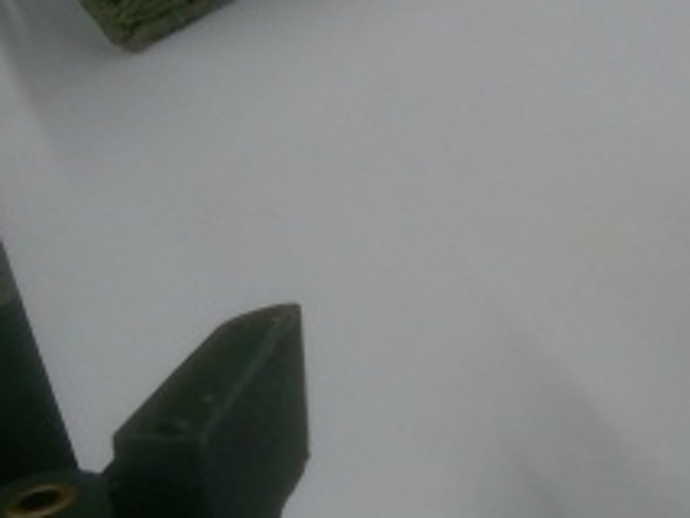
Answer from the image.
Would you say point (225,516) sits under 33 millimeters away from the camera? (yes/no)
No.
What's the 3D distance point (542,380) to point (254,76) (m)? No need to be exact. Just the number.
0.19
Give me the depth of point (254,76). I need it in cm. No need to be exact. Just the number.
30
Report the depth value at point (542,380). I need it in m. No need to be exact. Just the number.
0.18
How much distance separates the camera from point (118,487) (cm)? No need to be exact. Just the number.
7
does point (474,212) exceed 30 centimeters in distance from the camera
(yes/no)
No.
